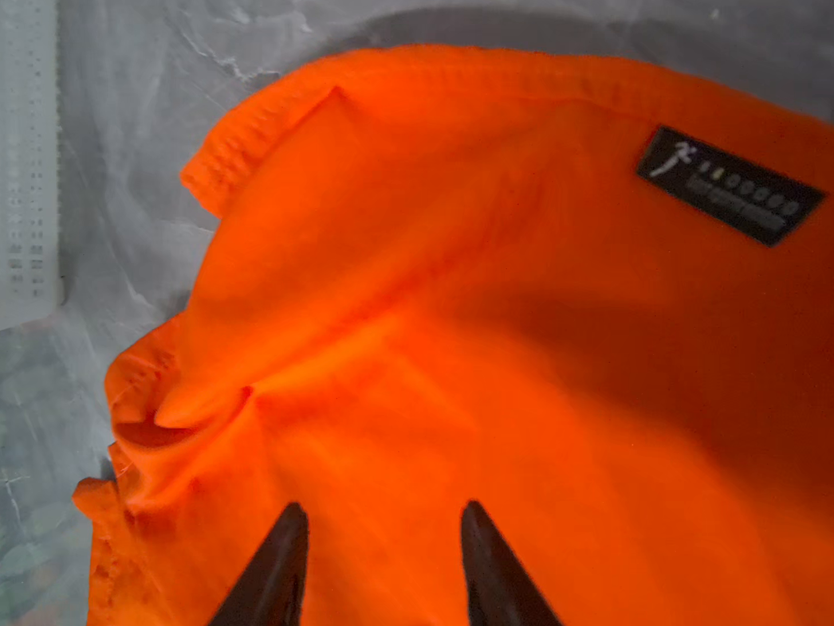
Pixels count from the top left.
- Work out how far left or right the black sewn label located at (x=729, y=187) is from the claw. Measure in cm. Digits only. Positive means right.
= +9.2
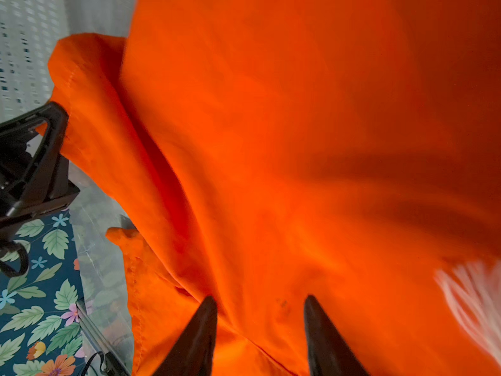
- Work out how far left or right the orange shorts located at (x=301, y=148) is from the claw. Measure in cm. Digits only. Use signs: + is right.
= +3.0
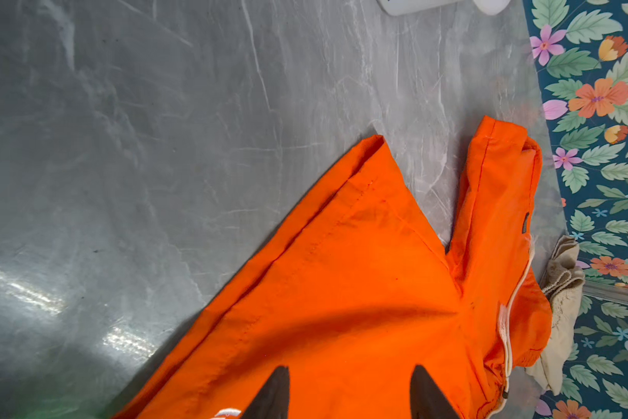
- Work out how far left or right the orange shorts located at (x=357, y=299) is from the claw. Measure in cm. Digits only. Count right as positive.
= +0.8
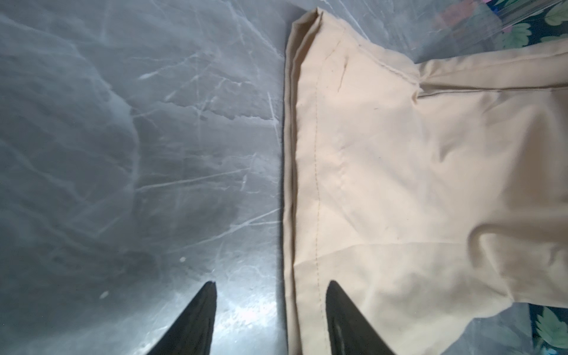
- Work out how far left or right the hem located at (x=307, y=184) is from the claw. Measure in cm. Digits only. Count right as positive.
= +2.9
